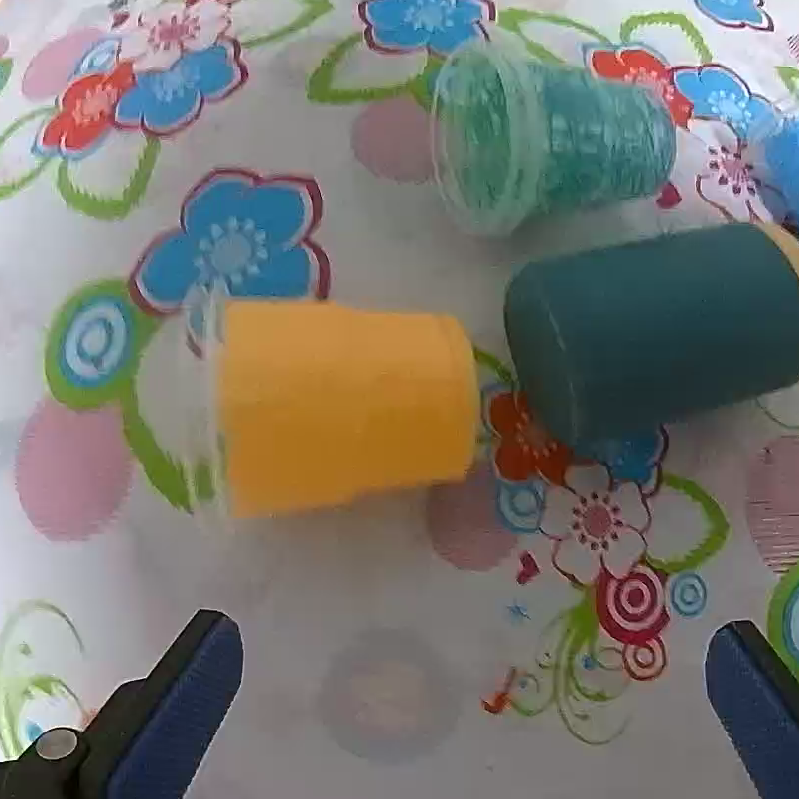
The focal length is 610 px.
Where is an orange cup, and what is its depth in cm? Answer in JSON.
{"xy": [333, 403], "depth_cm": 15.4}
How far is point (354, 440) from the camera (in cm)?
15.9
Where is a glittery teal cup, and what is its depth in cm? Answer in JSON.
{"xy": [526, 138], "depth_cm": 18.3}
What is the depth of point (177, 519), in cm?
19.9
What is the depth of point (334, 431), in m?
0.155
